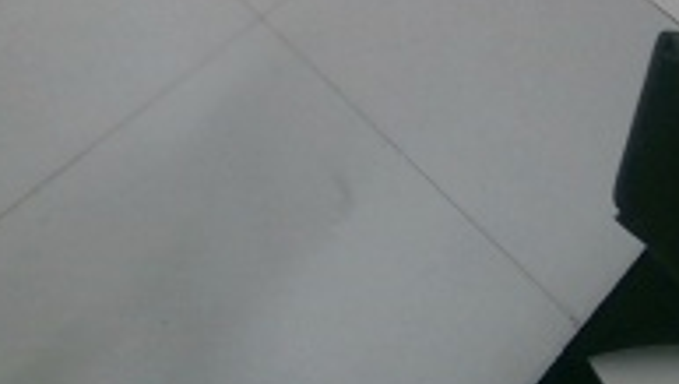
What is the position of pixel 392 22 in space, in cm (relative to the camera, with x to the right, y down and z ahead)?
(1.4, -4.6, 21.2)

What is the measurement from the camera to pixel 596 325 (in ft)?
0.65

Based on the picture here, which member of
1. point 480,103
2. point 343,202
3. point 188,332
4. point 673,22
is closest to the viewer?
point 188,332

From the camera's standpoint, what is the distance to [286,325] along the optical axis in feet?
0.57

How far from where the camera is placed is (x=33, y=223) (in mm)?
164

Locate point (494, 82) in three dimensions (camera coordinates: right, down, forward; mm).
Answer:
(40, -30, 214)

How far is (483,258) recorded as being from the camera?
0.19m

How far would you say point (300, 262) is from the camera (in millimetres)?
180

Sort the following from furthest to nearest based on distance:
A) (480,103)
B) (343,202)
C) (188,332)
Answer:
(480,103) → (343,202) → (188,332)

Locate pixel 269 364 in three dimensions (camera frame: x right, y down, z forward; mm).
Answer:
(-16, 37, 170)

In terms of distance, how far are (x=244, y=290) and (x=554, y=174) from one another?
0.09 meters

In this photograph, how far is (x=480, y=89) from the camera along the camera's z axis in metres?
0.21

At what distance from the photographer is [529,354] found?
18.9 cm

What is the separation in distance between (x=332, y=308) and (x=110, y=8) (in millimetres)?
93

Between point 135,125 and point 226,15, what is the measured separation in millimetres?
41

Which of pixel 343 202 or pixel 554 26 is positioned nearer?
pixel 343 202

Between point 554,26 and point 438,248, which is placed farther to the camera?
point 554,26

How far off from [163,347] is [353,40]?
0.311 feet

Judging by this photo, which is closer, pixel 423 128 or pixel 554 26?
pixel 423 128

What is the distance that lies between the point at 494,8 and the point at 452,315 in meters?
0.09

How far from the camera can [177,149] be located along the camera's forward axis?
181mm

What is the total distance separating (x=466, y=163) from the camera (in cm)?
20.2

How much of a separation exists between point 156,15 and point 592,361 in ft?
0.44
